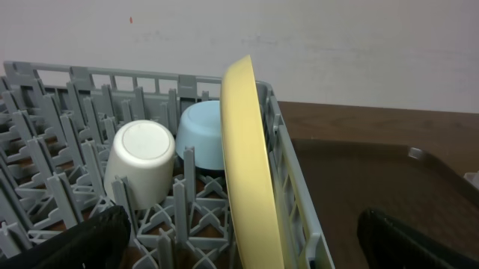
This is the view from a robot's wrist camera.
If I wanted my jaws lined up with the light blue bowl at (198, 134), how far would I slide sideways? Answer: Left: 5.2 centimetres
I need to line up with the cup at (142, 152). How far sideways? Answer: Left: 9.2 centimetres
I need the approach-axis distance from the fingertips to the cup at (142, 152). Answer: 12.6 centimetres
